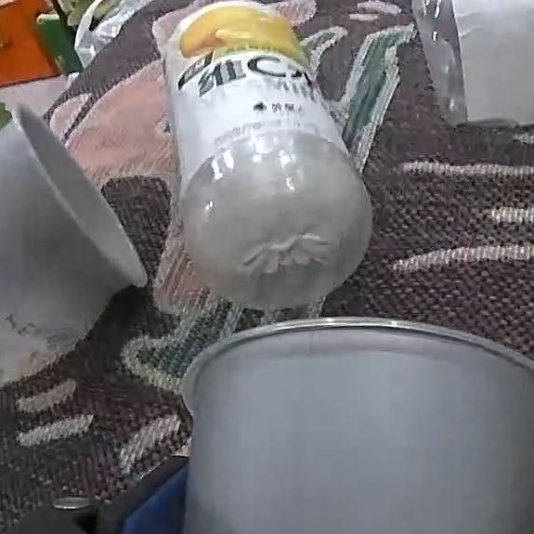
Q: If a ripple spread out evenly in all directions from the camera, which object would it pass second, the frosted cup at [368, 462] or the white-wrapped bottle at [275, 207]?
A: The white-wrapped bottle.
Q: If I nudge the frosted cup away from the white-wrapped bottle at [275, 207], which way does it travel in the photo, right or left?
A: Right.
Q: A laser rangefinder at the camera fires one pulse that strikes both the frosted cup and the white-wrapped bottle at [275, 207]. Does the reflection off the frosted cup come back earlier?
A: Yes.
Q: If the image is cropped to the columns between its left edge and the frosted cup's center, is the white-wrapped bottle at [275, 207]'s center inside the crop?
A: Yes.
